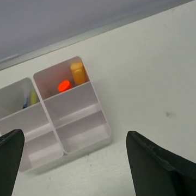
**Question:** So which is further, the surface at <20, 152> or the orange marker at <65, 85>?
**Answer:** the orange marker at <65, 85>

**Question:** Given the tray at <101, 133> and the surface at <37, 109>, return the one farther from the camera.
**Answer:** the tray at <101, 133>

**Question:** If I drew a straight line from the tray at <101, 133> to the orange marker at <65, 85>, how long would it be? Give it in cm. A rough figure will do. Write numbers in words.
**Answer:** thirteen centimetres

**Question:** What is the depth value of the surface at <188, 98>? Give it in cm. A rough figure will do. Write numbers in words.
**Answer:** forty-seven centimetres

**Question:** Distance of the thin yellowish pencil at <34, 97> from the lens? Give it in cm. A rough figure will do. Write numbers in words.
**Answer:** forty centimetres

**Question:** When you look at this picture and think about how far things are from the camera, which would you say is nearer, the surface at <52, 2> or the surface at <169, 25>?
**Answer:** the surface at <52, 2>

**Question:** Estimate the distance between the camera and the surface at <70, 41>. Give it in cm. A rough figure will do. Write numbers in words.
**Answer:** fifty-seven centimetres

